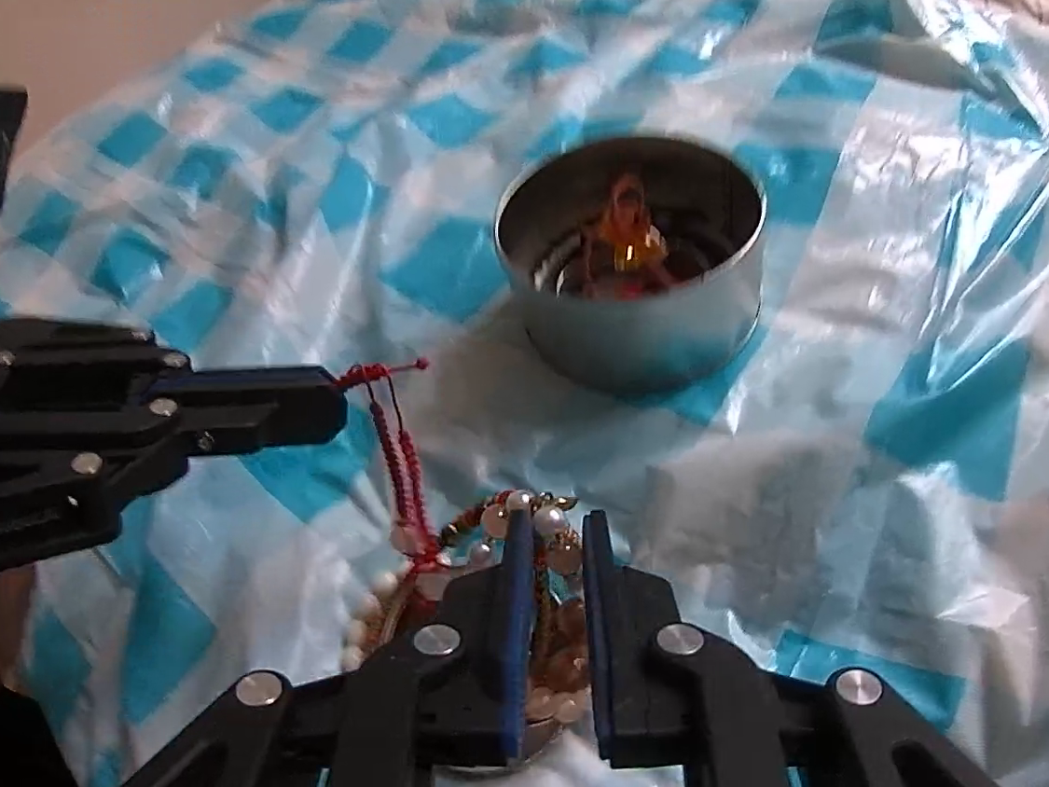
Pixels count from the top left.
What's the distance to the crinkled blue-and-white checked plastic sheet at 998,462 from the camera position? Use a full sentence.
The range from the camera to the crinkled blue-and-white checked plastic sheet at 998,462 is 0.136 m.
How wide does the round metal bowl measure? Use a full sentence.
The estimated width of the round metal bowl is 0.092 m.
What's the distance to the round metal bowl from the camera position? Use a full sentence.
The distance between the lens and the round metal bowl is 0.185 m.
